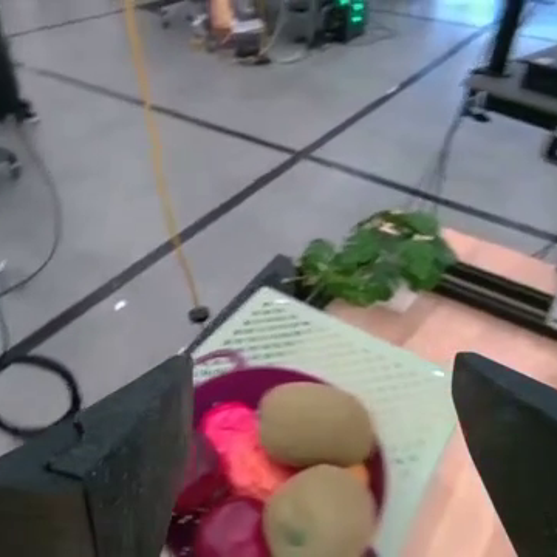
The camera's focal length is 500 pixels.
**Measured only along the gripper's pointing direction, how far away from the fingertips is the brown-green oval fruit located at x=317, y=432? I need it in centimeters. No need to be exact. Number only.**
14

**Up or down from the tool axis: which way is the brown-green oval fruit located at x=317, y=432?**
down

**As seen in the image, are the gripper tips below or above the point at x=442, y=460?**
above

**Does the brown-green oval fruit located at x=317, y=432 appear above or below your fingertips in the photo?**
below

